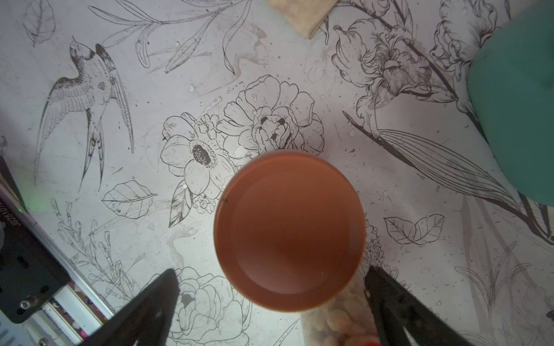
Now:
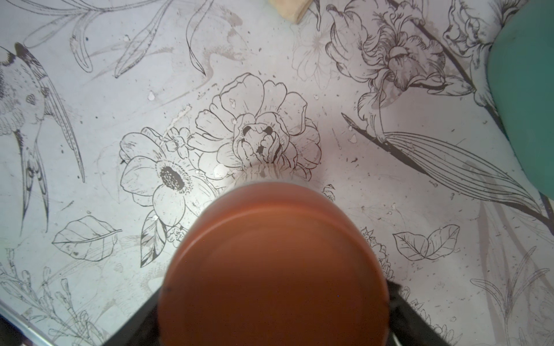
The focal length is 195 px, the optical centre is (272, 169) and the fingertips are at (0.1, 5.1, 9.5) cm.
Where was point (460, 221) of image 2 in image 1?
[445, 212]
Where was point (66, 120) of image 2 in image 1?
[125, 103]
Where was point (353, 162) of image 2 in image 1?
[350, 153]
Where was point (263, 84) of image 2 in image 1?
[280, 84]
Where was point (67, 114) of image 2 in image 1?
[126, 98]
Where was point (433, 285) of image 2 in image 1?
[420, 269]
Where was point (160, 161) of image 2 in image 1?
[193, 140]
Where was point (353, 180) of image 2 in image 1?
[350, 167]
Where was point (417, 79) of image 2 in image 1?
[407, 87]
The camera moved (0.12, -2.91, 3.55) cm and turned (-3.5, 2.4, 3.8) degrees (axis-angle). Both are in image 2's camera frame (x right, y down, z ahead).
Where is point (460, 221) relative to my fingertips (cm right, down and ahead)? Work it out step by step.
Match in image 1: (445, 212)
Lens distortion: small
Without the rotation = (445, 212) rotated by (3.5, -2.4, -3.8) degrees = (431, 188)
Shift in y = 188 - 221 = -33 px
Pixels from centre = 188 - 169 = 19 px
Depth = (focal length * move down - pixels from centre * move ahead) / shift = (195 * (-2.91) - 19 * 3.55) / (-33) = (-567.45 - 67.45) / (-33) = -634.9 / (-33) = 19.2 cm
Right of the camera ~ 18.6 cm
Down from the camera ~ 4.8 cm
Offset = (right, down, depth) - fingertips = (18.6, 4.8, 19.2) - (0.1, 5.1, 9.5) = (18.5, -0.3, 9.7) cm
Would the fingertips close on that exact spot? no
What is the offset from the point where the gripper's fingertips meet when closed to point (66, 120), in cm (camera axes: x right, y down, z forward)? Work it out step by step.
Match in image 1: (125, 103)
Lens distortion: small
Without the rotation = (125, 103) rotated by (3.5, -2.4, -3.8) degrees = (104, 98)
Shift in x = 104 - 66 = 38 px
Pixels from centre = 104 - 272 = -168 px
Depth = (focal length * move right - pixels from centre * move ahead) / shift = (195 * 0.12 - (-168) * 3.55) / 38 = (23.4 - (-596.4)) / 38 = 619.8 / 38 = 16.3 cm
Right of the camera ~ -17.3 cm
Down from the camera ~ -3.9 cm
Offset = (right, down, depth) - fingertips = (-17.3, -3.9, 16.3) - (0.1, 5.1, 9.5) = (-17.4, -9.0, 6.8) cm
Would the fingertips close on that exact spot? no
